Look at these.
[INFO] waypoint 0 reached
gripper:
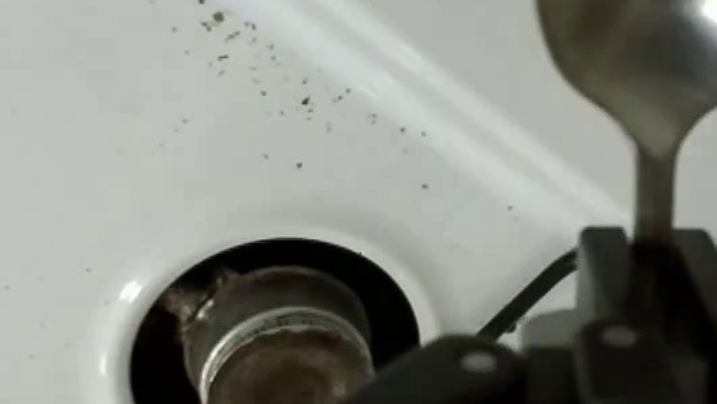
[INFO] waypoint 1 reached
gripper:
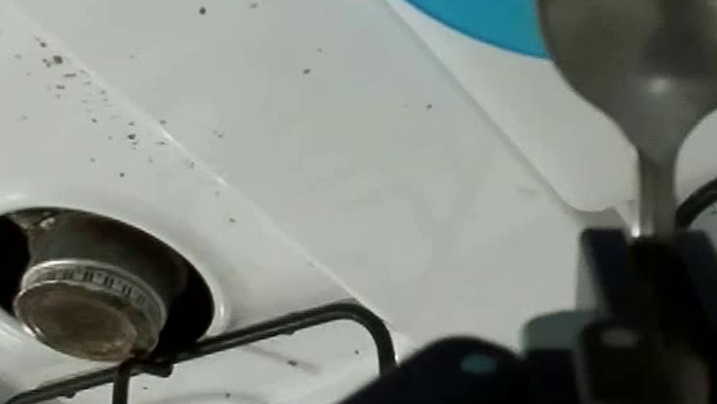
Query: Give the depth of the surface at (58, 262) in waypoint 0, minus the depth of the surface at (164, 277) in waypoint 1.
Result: -3.9 in
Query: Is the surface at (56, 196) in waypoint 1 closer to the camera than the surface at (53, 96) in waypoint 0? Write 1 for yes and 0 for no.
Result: 0
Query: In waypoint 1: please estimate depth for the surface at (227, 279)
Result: 16.5 in
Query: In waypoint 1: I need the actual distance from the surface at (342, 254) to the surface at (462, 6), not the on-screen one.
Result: 6.7 in
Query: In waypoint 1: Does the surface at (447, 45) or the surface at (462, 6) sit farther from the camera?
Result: the surface at (447, 45)
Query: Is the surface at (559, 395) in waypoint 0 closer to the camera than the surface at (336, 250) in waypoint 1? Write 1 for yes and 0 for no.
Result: 1
